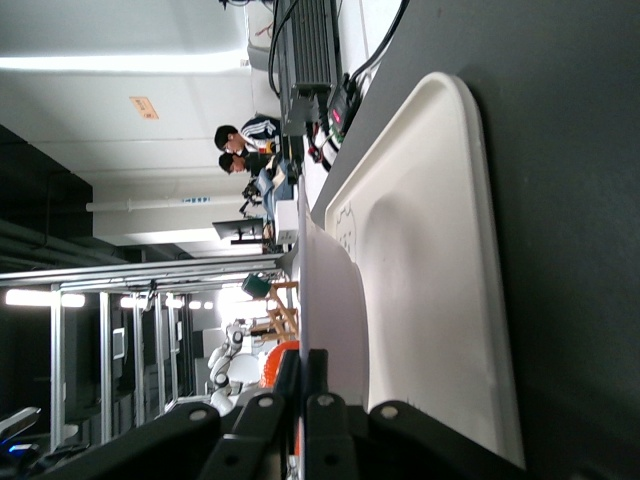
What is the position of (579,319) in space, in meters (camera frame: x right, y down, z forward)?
(0.078, 0.024, 0.117)

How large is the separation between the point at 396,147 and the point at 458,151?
0.08 m

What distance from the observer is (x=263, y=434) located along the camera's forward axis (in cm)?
9.9

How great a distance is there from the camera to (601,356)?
0.11 meters

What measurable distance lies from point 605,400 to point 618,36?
9.9 cm

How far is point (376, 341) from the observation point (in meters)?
0.33

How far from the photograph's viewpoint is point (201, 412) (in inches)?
4.35

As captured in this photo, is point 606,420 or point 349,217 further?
point 349,217

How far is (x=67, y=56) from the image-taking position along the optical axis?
3225 mm

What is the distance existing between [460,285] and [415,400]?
106mm

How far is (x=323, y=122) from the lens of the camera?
48.6 cm

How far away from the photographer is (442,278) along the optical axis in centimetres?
20.2

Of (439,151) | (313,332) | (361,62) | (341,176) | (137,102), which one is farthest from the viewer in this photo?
(137,102)

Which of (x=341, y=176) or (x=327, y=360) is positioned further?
(x=341, y=176)

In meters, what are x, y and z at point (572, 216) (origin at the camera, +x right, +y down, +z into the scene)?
(0.076, -0.008, 0.117)

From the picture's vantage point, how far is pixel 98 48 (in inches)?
125.77

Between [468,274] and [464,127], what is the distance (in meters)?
0.07

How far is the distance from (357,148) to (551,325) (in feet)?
0.92

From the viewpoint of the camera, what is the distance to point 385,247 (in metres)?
0.29

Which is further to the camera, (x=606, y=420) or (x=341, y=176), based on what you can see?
(x=341, y=176)

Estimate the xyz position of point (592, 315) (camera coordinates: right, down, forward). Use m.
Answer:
(0.079, 0.022, 0.112)

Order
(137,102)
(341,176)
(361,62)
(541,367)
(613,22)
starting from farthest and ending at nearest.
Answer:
(137,102) → (341,176) → (361,62) → (541,367) → (613,22)

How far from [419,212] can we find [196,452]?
169 millimetres
